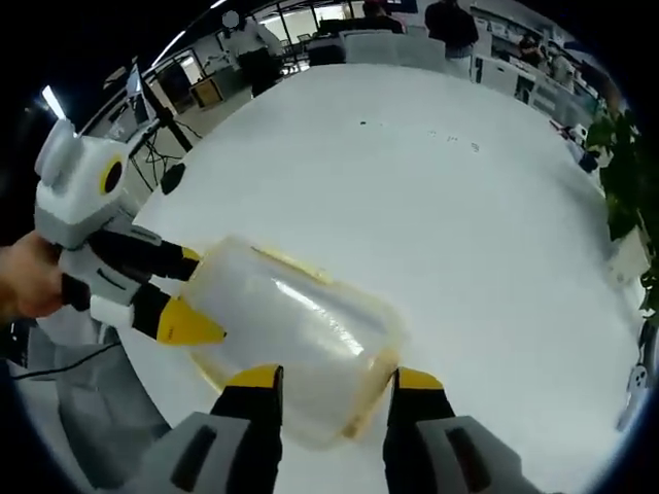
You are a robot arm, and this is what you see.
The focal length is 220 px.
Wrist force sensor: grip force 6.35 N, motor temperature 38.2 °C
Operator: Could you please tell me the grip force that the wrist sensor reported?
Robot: 6.35 N
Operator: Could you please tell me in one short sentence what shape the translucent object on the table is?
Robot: It is roughly rectangular with rounded corners.
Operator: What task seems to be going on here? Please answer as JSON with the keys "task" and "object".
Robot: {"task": "handling an object on a table with two grippers", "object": "translucent container"}
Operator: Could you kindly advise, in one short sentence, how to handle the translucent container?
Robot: Please grip it gently by its edges so that it doesn't bend or slip.
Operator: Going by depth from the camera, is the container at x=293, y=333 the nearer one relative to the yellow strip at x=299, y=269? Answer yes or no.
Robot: yes
